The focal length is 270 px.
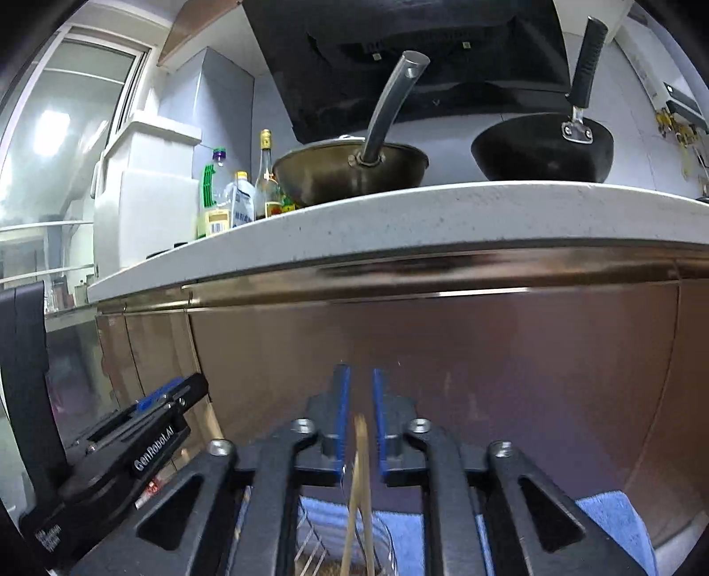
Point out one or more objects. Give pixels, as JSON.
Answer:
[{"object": "blue cloth", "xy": [607, 518]}]

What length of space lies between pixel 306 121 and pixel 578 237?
2.695 feet

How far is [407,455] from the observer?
74 mm

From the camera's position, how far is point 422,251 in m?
0.20

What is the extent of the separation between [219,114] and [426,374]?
3.262ft

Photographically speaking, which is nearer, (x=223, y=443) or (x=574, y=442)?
(x=223, y=443)

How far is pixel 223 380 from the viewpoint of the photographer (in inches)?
11.78

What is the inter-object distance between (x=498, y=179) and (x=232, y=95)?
95.8 centimetres

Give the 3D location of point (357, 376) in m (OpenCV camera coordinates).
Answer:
(-0.003, 0.066, 0.238)

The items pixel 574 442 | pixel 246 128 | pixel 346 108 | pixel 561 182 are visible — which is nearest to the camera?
pixel 561 182

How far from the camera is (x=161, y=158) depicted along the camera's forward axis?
43.8 cm

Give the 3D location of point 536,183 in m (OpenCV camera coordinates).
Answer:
(0.129, -0.088, 0.157)

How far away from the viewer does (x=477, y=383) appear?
0.21 meters

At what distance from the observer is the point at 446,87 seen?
0.56 m

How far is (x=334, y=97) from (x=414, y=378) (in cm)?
78.8

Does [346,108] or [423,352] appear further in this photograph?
[346,108]

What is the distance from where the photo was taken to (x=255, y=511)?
0.154 feet

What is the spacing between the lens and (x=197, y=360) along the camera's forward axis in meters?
0.31
